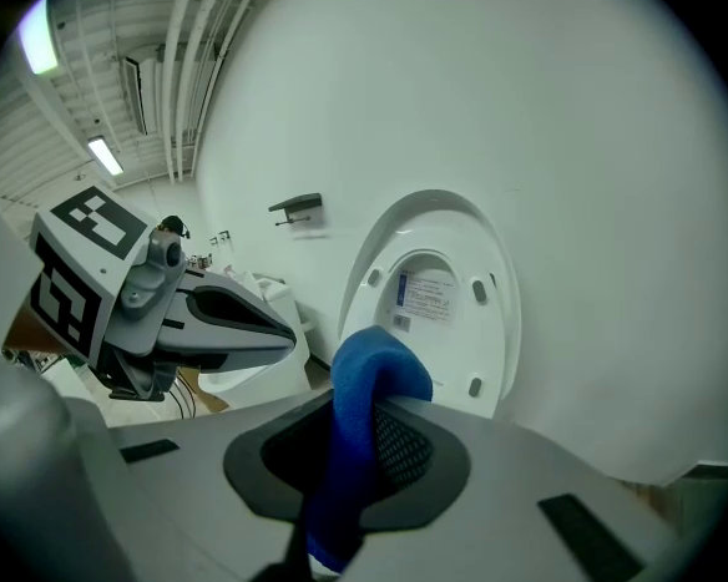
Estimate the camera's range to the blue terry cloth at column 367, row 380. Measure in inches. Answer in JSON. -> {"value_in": 3.5}
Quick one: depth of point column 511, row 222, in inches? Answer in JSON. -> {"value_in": 13.4}
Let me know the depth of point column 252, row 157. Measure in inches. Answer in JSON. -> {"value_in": 38.2}
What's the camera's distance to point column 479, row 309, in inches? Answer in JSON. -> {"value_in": 12.9}
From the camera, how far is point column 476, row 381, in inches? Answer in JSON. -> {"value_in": 12.3}
